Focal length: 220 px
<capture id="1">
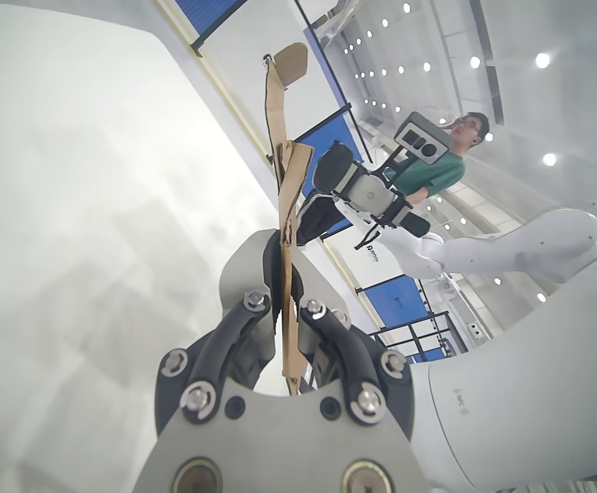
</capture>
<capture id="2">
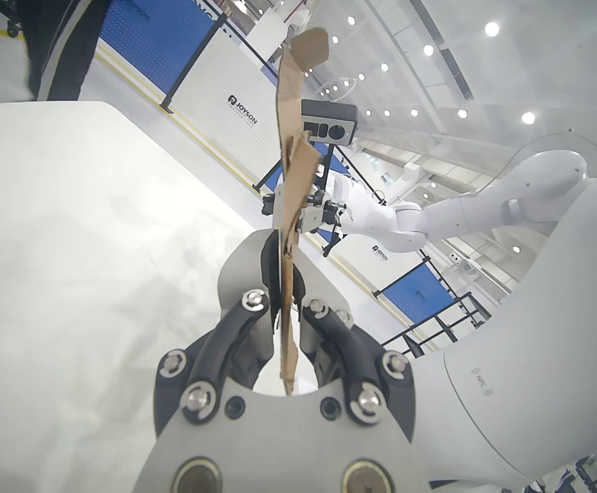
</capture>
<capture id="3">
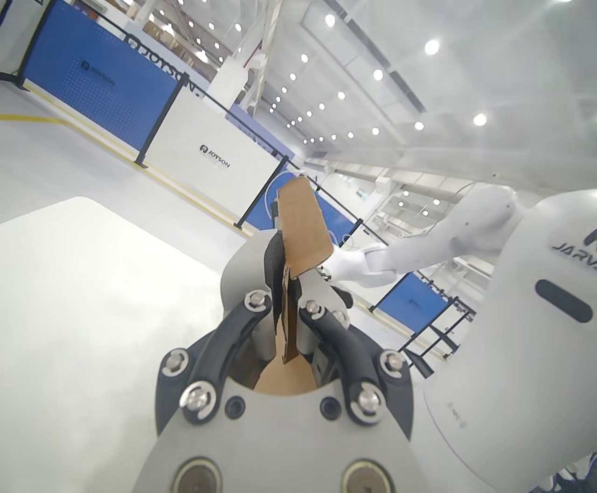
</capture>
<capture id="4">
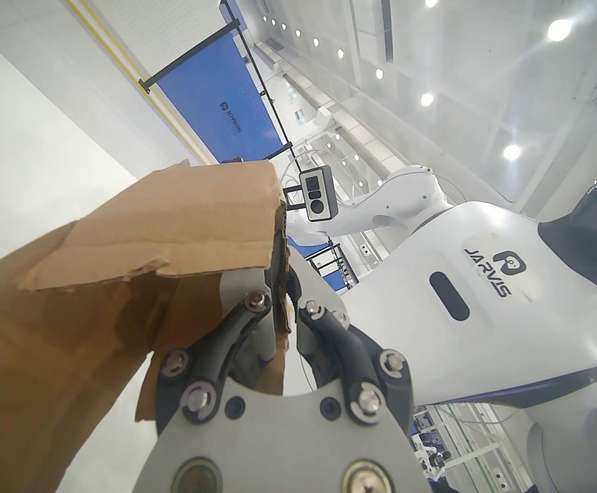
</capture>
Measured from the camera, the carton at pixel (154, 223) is 0.09 metres away.
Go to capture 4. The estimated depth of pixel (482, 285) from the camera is 0.26 metres.
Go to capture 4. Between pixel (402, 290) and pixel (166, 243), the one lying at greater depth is pixel (402, 290).
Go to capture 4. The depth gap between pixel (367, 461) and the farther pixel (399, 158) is 5.22 metres.
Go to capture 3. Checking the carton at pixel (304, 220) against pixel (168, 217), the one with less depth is the carton at pixel (304, 220).
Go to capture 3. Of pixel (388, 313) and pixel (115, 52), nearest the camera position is pixel (115, 52).
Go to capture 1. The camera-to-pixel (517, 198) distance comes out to 4.41 metres.
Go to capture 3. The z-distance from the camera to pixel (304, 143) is 6.92 metres.
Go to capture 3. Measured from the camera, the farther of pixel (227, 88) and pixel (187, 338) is pixel (227, 88).
